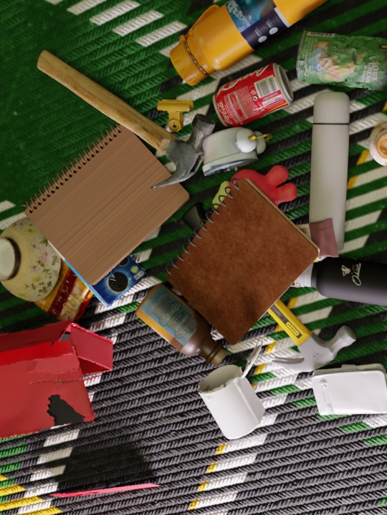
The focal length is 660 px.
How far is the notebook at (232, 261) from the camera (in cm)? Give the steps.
Edge pixels: (282, 211), (192, 306)
Actual size parallel to the image plane ≈ 19.7 cm
Apparent size = √((282 − 192)² + (306 − 211)²) = 131 px
Distance = focal length × actual size / apparent size = 660 × 19.7 / 131 = 99.3 cm
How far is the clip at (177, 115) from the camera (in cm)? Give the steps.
Edge pixels: (156, 107), (193, 107)
Actual size parallel to the image plane ≈ 5.7 cm
Apparent size = 193 − 156 = 37 px
Distance = focal length × actual size / apparent size = 660 × 5.7 / 37 = 101.7 cm
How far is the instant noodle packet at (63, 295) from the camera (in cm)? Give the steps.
Edge pixels: (78, 277), (51, 316)
Actual size parallel to the image plane ≈ 8.1 cm
Apparent size = √((78 − 51)² + (316 − 277)²) = 47 px
Distance = focal length × actual size / apparent size = 660 × 8.1 / 47 = 113.7 cm
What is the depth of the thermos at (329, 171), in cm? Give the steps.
Edge pixels: (344, 92), (337, 250)
Actual size parallel to the image plane ≈ 22.7 cm
Apparent size = √((344 − 337)² + (250 − 92)²) = 158 px
Distance = focal length × actual size / apparent size = 660 × 22.7 / 158 = 94.8 cm
